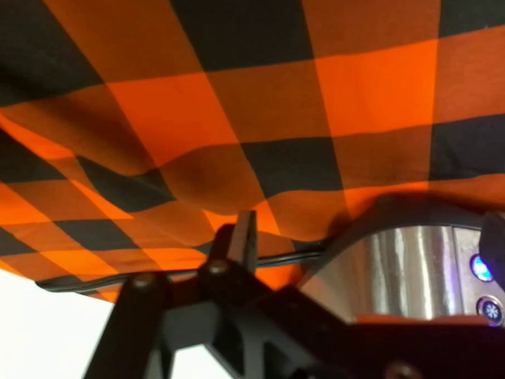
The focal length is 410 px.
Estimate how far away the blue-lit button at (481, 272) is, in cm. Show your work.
Real span ≈ 1.1 cm
Opposite edges: (471, 257), (487, 281)
Span in pixels = sqrt((487 - 471)^2 + (281 - 257)^2) = 29 px
Distance from the camera = focal length * real span / span in pixels = 410 * 1.1 / 29 = 15.6 cm
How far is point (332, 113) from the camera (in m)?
0.157
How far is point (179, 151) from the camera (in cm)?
17.8
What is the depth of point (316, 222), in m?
0.221
